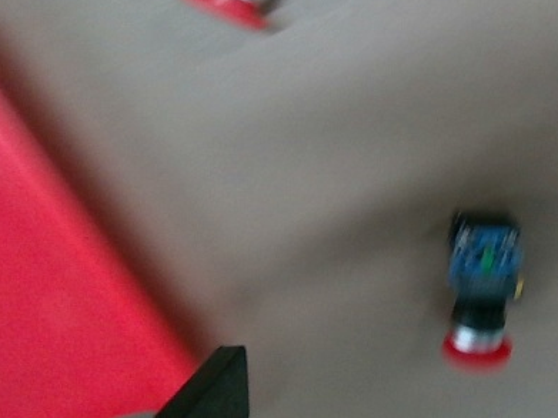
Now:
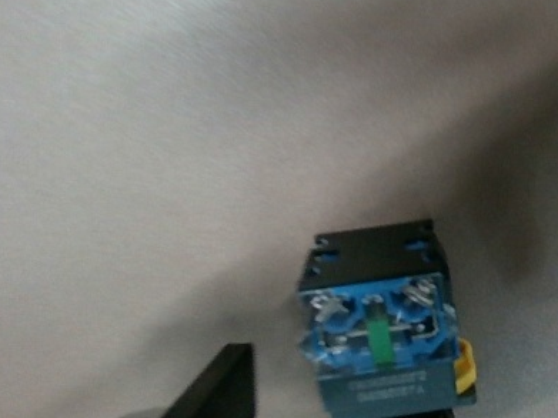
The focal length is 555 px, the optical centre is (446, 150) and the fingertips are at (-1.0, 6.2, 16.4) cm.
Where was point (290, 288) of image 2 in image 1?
[438, 220]
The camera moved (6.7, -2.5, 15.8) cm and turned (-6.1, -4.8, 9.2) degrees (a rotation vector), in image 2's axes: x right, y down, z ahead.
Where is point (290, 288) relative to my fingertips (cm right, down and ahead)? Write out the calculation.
In image 1: (438, 220)
Lens distortion: small
With the camera's turn undone = (438, 220) rotated by (6.1, 4.8, -9.2) degrees = (491, 158)
Shift in x = 491 − 290 = 201 px
Pixels from centre = 491 − 446 = 45 px
Depth = (focal length × move right − pixels from centre × move ahead) ÷ shift = (555 × 6.7 − 45 × 15.8) ÷ 201 = (3718.5 − 711) ÷ 201 = 3007.5 ÷ 201 = 15.0 cm
Right of the camera = (x − centre x) × depth ÷ focal length = (290 − 446) × 15.0 ÷ 555 = -4.2 cm
Down from the camera = (y − centre y) × depth ÷ focal length = (288 − 150) × 15.0 ÷ 555 = 3.7 cm
From the fingertips = (right, down, depth) − fingertips = (-4.2, 3.7, 15.0) − (-1.0, 6.2, 16.4) = (-3.2, -2.5, -1.4) cm
Would the fingertips close on that exact spot? no
